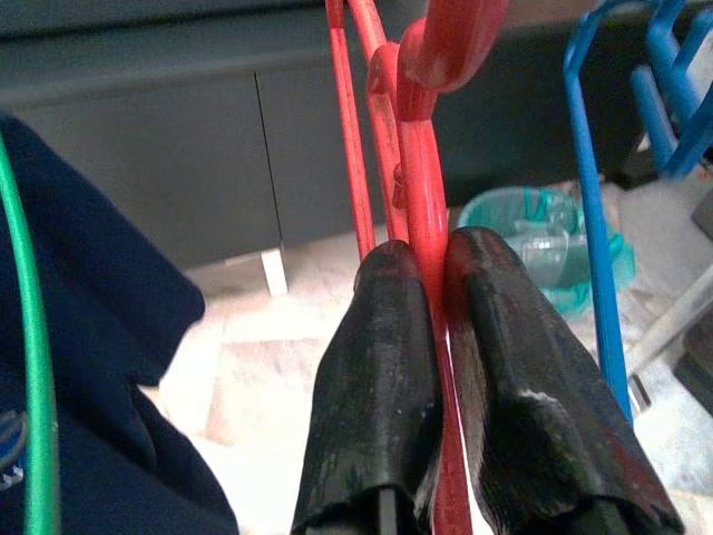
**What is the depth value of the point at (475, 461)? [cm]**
about 6.9 cm

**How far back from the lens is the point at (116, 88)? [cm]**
about 52.9 cm

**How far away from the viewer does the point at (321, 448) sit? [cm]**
about 5.6 cm

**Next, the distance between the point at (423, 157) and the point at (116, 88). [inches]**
about 22.1 in

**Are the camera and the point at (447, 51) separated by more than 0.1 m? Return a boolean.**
false

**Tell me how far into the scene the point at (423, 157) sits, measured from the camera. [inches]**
about 3.6 in

